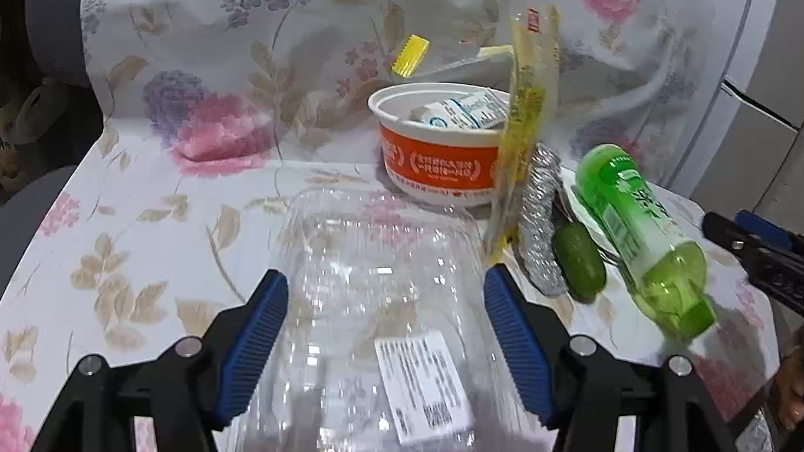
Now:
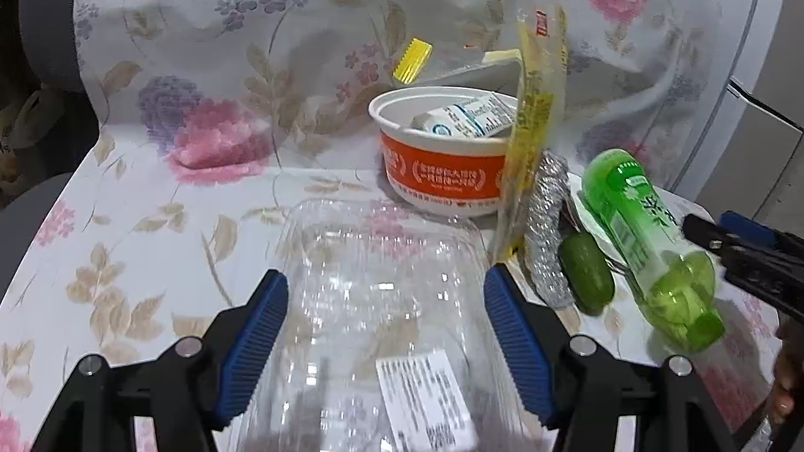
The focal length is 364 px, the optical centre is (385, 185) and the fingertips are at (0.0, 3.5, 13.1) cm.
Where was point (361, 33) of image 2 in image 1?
[361, 31]
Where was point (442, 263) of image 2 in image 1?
[438, 250]
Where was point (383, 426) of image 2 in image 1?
[382, 404]
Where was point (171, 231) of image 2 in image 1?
[175, 221]
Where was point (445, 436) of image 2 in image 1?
[442, 414]
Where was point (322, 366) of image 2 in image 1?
[323, 348]
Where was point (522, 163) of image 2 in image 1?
[515, 154]
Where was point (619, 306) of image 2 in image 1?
[611, 296]
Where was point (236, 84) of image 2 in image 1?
[240, 79]
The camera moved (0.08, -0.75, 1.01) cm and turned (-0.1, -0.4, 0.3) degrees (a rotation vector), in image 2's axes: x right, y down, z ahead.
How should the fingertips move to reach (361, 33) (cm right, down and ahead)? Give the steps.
Same point in image 1: (361, 31)
Lens distortion: small
Corrected for the turn = (361, 31) rotated by (0.1, 0.4, -0.3) degrees = (363, 30)
Disparity in y = 30 - 33 = -3 px, too small to triangulate
Depth by eye ≈ 28.6 cm
Right of the camera ≈ -2.0 cm
Down from the camera ≈ -12.7 cm
From the fingertips = (right, down, depth) - fingertips = (-2.0, -12.7, 28.6) - (0.0, 3.5, 13.1) = (-2.0, -16.2, 15.5) cm
Is that point where the fingertips would close? no
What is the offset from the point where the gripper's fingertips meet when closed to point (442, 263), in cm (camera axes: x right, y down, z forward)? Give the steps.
Same point in image 1: (438, 250)
Lens distortion: small
Corrected for the turn = (438, 250) rotated by (0.1, 0.4, -0.3) degrees = (441, 249)
Disparity in y = 249 - 263 = -14 px
Pixels from centre = 249 - 185 = 64 px
Depth = (focal length × move down - pixels from centre × move ahead) / disparity = (364 × (-0.75) - 64 × 1.01) / (-14) = (-273 - 64.64) / (-14) = -337.64 / (-14) = 24.1 cm
Right of the camera = (x - centre x) × depth / focal length = (442 - 385) × 24.1 / 364 = 3.8 cm
Down from the camera = (y - centre y) × depth / focal length = (263 - 185) × 24.1 / 364 = 5.2 cm
From the fingertips = (right, down, depth) - fingertips = (3.8, 5.2, 24.1) - (0.0, 3.5, 13.1) = (3.8, 1.7, 11.0) cm
Is that point where the fingertips would close? no
